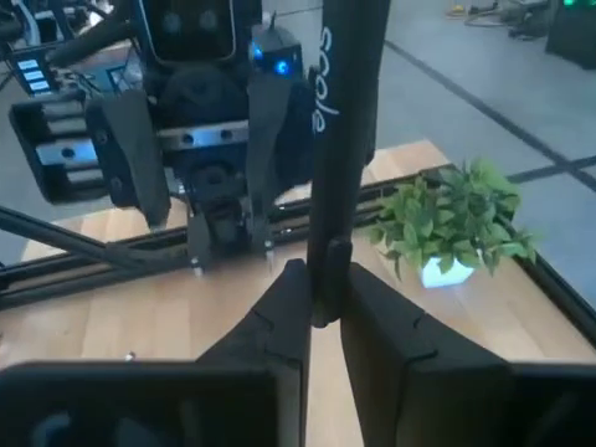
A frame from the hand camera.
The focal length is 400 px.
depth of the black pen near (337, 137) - 3.0 inches
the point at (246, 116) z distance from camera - 8.2 inches
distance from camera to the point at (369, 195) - 25.7 inches
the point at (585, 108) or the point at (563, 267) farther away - The point at (585, 108)
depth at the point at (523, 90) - 108.7 inches
